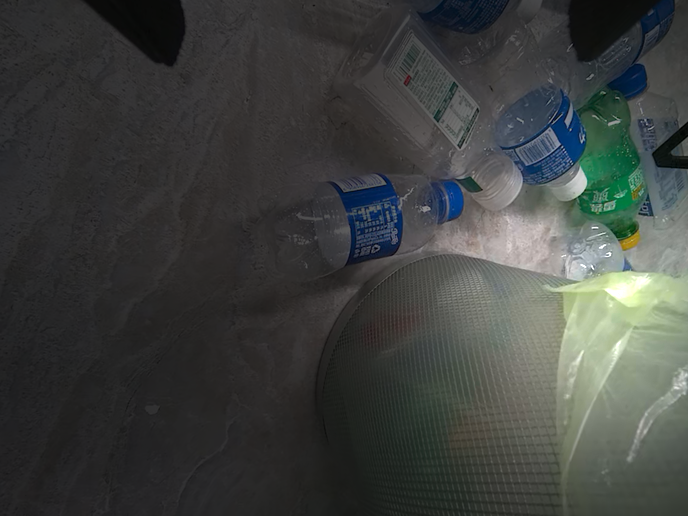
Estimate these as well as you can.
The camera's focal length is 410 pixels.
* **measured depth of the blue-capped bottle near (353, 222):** 264 mm
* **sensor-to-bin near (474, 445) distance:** 176 mm
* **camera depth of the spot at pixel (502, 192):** 326 mm
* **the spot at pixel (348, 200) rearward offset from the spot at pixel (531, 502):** 122 mm
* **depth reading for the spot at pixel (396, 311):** 295 mm
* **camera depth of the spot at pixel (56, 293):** 262 mm
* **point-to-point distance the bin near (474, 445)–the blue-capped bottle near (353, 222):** 142 mm
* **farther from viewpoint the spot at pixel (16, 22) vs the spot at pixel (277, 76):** The spot at pixel (277, 76)
